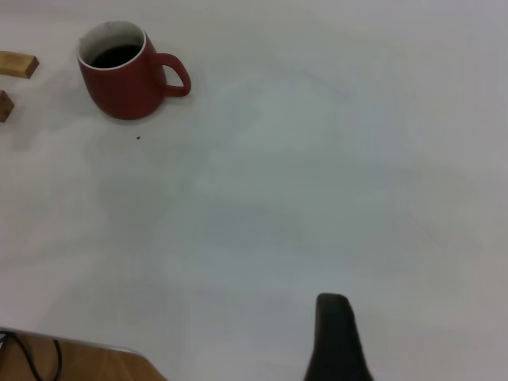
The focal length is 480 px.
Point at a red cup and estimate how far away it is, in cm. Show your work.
Location: (123, 75)
Edge pixels: (87, 89), (157, 52)
Apparent size = sqrt((157 - 87)^2 + (89 - 52)^2) = 79 px
Physical size ≈ 9.3 cm
Distance = focal length * physical size / apparent size = 480 * 9.3 / 79 = 56.5 cm
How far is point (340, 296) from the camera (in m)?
0.481
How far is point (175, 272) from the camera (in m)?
0.503
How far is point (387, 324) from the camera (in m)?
0.469
